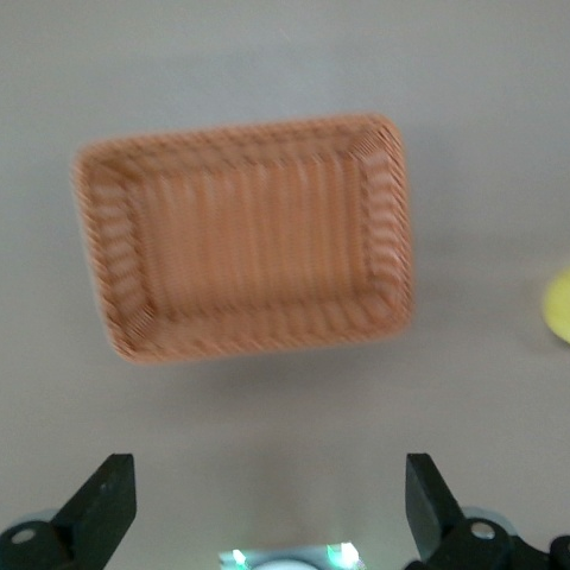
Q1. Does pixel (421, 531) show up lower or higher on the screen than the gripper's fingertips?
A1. In the photo, pixel (421, 531) appears lower than the gripper's fingertips.

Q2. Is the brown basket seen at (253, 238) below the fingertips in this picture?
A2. No.

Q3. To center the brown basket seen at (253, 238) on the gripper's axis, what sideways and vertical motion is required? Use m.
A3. You'd move 0.046 metres to the left and 0.090 metres up.

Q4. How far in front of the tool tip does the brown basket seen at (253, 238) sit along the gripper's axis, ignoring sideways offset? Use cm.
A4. Still 39.4 centimetres.

